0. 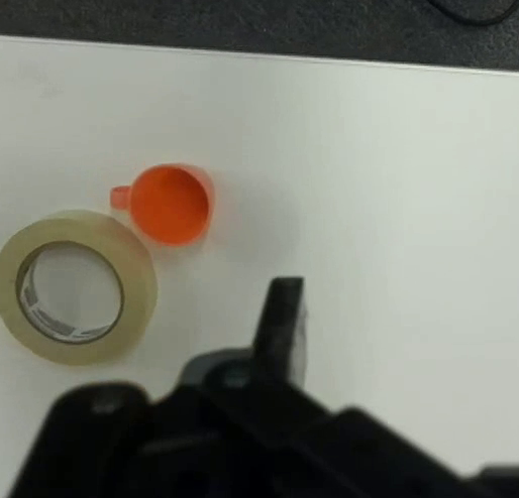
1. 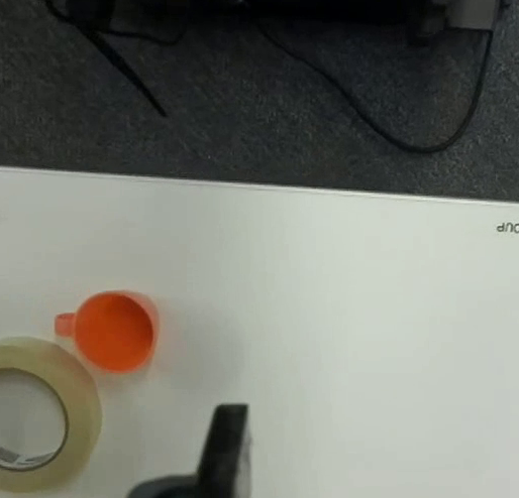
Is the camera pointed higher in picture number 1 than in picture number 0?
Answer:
yes
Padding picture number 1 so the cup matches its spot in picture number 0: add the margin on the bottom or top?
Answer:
bottom
